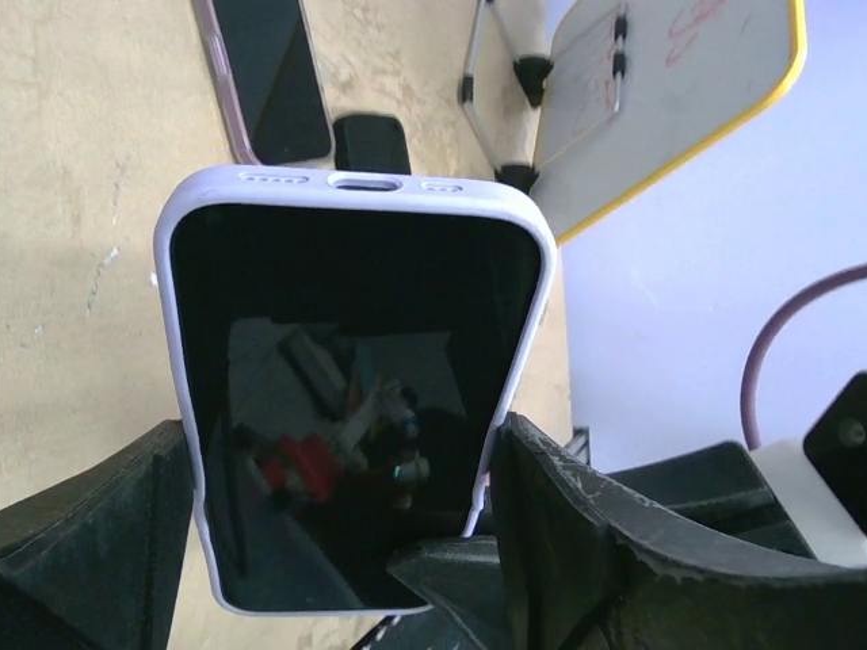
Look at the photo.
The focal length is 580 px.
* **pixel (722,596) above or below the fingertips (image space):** Below
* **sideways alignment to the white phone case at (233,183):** Left by 1.6 cm
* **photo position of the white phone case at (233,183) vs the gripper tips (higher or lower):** Higher
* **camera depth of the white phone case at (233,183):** 9.5 cm
